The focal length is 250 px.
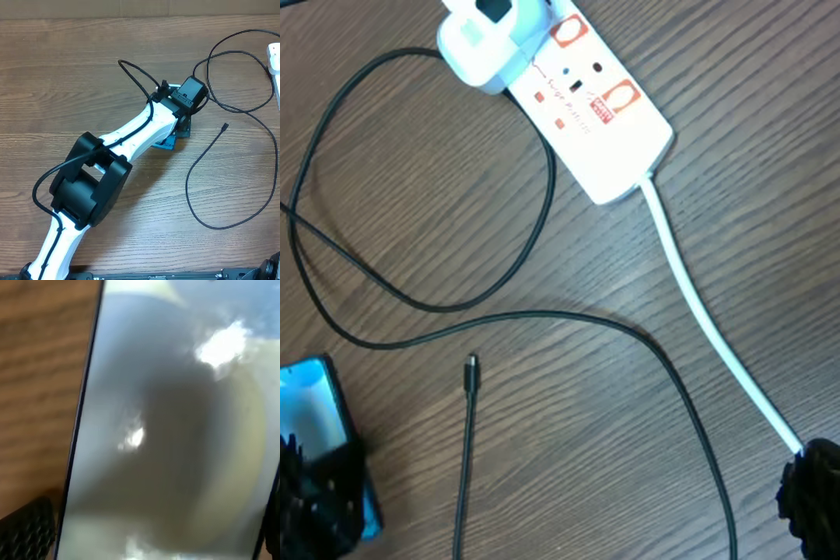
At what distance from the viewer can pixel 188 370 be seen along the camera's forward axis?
87 mm

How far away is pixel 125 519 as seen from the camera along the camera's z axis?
3.67 inches

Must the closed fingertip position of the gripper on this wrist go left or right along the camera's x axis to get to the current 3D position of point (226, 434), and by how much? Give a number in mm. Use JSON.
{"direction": "right", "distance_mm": 27}

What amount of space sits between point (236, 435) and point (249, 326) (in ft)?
0.123

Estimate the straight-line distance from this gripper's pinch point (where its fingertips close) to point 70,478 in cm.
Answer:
3.4

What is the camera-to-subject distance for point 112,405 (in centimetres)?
9.1

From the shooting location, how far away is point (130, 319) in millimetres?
88

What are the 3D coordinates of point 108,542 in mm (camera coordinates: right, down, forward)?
(-12, 46, 95)

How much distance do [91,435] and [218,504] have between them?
0.171ft

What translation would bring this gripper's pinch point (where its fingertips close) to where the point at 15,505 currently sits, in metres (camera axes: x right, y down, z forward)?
(-0.056, 0.002, 0.013)

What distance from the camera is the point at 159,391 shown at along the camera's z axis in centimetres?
8.9

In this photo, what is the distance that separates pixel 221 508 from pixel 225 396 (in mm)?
41

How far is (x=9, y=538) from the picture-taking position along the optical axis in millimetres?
65

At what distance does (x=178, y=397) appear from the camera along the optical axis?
0.290ft

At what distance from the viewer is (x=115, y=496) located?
0.093m

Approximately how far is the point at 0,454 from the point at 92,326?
64 millimetres

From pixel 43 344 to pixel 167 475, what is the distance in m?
0.069

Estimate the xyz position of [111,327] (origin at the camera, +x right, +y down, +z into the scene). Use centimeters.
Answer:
(-1.0, -3.2, 8.9)

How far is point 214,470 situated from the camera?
0.089 m

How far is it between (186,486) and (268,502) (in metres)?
0.031

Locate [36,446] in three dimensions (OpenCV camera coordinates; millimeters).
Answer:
(-42, 11, 104)
